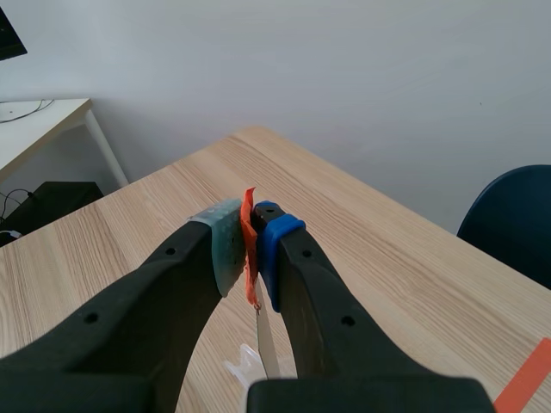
[INFO] nearer item, the point at (435, 161) vs the point at (284, 153): the point at (284, 153)
[INFO] dist the point at (435, 161) to the point at (26, 15): 126.3 centimeters
[INFO] Distance (the point at (335, 212), the point at (284, 153)): 20.9 centimeters
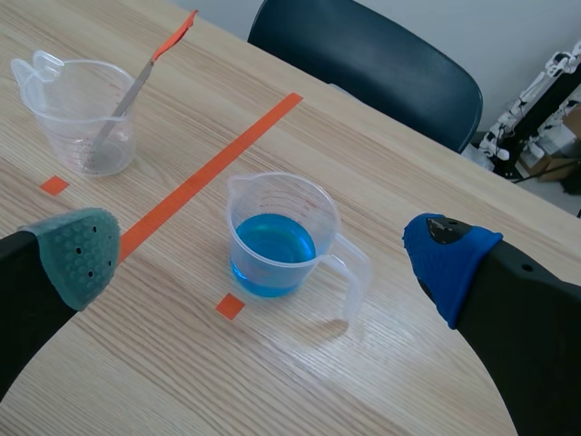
[INFO] nearer item, the point at (99, 47) vs the point at (42, 269): the point at (42, 269)
[INFO] dist the point at (167, 115) to the point at (99, 47): 16.9 centimeters
[INFO] Distance (the point at (374, 308), the point at (315, 23)): 51.5 centimeters
